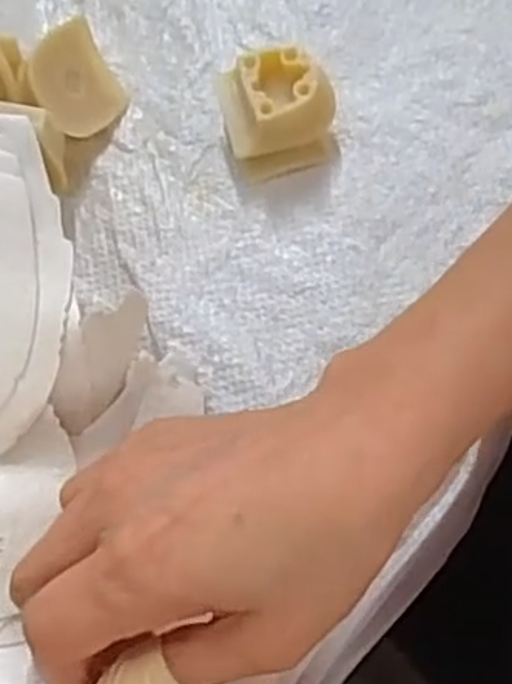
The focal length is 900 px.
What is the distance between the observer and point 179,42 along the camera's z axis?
427mm

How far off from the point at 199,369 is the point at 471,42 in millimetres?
193

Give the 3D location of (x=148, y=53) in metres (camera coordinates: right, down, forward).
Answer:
(-0.046, -0.125, 0.426)

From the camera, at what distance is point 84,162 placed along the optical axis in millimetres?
401

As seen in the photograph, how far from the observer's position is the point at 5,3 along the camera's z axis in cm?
44.8

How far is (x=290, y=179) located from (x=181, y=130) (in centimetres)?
5.5

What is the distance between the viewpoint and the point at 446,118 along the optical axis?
39.8cm

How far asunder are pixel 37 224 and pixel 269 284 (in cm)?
9.9

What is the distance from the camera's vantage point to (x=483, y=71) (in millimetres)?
406

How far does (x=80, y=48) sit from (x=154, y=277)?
4.00 inches

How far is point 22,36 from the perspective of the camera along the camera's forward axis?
0.441 m

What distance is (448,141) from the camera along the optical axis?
39.1 centimetres

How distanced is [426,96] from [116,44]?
0.140 meters

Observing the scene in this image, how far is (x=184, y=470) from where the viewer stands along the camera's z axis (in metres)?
0.237

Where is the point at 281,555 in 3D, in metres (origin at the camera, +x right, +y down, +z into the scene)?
(0.006, 0.054, 0.222)

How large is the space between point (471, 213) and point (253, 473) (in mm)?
188

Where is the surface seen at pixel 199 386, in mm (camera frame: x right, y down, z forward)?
(-21, 18, 348)

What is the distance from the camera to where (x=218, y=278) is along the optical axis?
37.4 cm
